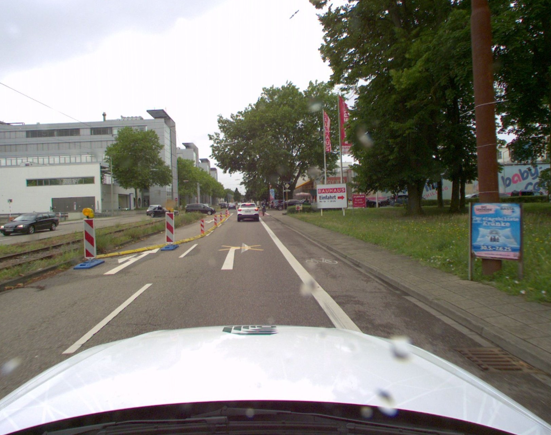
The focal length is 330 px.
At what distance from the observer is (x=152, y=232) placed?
16.9 m

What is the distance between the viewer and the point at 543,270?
18.7ft

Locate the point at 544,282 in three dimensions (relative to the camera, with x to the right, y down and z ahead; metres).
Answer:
(3.56, 0.84, 4.82)

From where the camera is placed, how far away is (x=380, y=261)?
793 centimetres

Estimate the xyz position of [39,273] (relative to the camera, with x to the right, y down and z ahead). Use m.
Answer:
(-5.51, 1.28, 7.25)

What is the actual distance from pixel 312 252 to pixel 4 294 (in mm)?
7455

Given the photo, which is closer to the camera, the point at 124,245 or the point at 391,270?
the point at 391,270

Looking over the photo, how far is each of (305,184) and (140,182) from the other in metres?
35.0

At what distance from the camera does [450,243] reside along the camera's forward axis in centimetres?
780

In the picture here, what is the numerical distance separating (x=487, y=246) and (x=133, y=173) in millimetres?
69259

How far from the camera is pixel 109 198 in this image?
66.4m

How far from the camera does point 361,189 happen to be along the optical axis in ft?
77.8

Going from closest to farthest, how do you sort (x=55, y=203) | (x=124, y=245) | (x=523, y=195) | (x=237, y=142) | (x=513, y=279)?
(x=513, y=279) → (x=124, y=245) → (x=523, y=195) → (x=237, y=142) → (x=55, y=203)

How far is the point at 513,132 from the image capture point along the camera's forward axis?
18269 mm

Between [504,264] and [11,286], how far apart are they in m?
9.46

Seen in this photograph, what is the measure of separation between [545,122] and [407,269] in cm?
1671

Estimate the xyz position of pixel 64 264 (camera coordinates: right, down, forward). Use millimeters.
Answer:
(-5524, 1212, 8177)

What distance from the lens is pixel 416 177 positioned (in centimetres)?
2094

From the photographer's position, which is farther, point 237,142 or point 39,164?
point 39,164

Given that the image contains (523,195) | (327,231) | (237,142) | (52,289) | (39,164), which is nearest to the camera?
(52,289)

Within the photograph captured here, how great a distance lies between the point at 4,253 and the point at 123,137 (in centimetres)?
5754

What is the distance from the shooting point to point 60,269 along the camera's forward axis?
7941mm

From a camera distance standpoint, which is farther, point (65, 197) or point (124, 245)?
point (65, 197)
